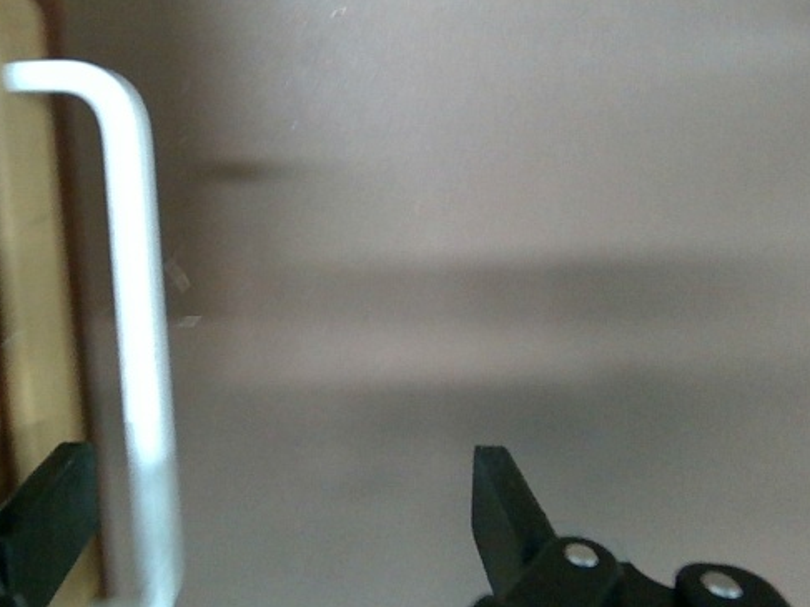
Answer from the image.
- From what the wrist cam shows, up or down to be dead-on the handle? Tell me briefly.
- Up, toward the handle.
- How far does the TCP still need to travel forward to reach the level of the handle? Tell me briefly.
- 15 mm.
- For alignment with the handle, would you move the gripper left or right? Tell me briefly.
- My answer: left.
